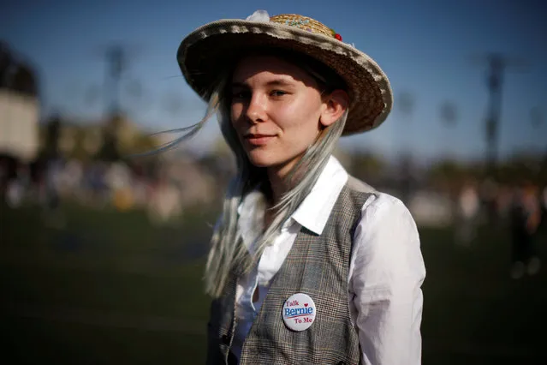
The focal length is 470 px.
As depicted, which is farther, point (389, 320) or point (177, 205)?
point (177, 205)

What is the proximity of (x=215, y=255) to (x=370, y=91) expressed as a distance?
1013 mm

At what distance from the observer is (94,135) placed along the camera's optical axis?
6031cm

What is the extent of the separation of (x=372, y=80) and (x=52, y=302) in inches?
237

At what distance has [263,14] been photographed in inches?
70.8

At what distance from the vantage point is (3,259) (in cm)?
881

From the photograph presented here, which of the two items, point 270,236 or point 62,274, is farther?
point 62,274

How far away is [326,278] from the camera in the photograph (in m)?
1.61

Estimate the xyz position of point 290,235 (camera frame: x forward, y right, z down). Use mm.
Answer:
(1833, 67, 207)

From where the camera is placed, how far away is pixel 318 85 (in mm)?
1885

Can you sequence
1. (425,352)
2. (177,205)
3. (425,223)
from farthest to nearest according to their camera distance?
(425,223)
(177,205)
(425,352)

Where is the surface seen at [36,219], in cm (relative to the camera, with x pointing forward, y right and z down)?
(1595, -810, 127)

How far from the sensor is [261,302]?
1.75 metres

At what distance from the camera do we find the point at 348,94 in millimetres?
2051

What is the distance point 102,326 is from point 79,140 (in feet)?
190

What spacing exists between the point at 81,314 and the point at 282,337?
5197 mm

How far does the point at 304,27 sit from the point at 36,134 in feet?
144

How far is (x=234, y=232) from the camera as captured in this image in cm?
215

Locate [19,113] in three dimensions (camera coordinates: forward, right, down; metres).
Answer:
(37.25, -20.29, -5.50)

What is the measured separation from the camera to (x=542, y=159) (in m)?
25.8

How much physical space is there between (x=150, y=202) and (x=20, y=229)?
11.2 meters

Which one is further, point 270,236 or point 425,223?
point 425,223

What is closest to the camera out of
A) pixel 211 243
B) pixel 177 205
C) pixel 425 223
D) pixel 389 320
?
pixel 389 320
